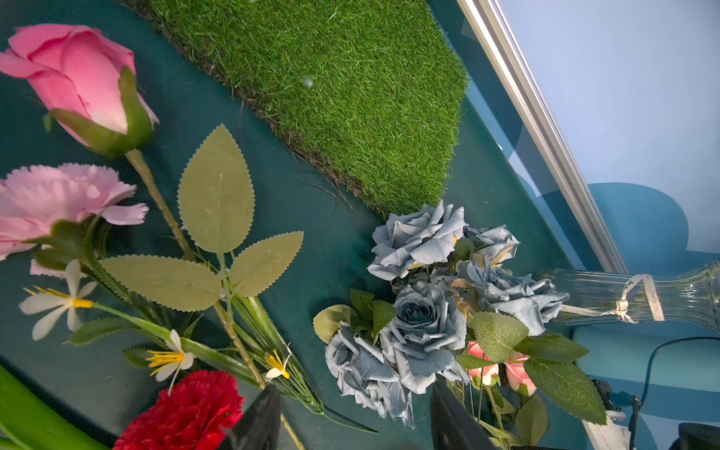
Question: Moving forward 20 centimetres along where it's aimed, does the hand stay short of the pink rosebud seen at (x=71, y=63)? Answer yes or no.
Answer: no

Question: In the wrist view, how should the gripper be shifted to sit in line with the stem seen at (x=133, y=155)? A rough figure will do.
Answer: left 13 centimetres / up 6 centimetres

Question: Tell me the horizontal and vertical moves to align the end effector with the pink carnation seen at (x=86, y=197). A rough figure will do.
Answer: left 13 centimetres / up 5 centimetres

Question: Work out how far left or right the red flower is from the claw. A rough figure will do.
Answer: left 9 centimetres

